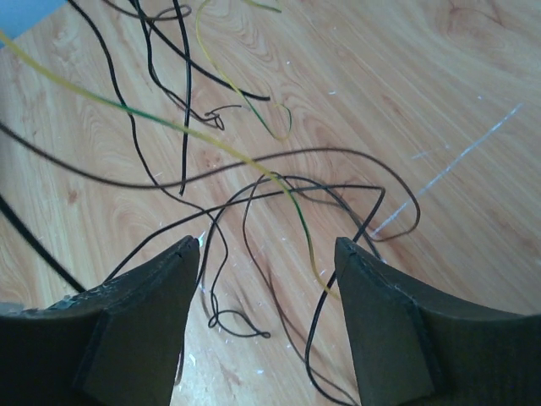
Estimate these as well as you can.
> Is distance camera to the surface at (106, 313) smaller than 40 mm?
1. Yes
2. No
2. No
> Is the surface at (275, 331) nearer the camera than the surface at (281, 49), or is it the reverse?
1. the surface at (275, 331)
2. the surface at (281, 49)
1. the surface at (275, 331)
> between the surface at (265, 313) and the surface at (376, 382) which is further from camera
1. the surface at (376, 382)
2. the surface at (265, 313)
2. the surface at (265, 313)
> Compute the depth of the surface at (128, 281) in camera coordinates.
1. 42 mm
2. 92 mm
2. 92 mm
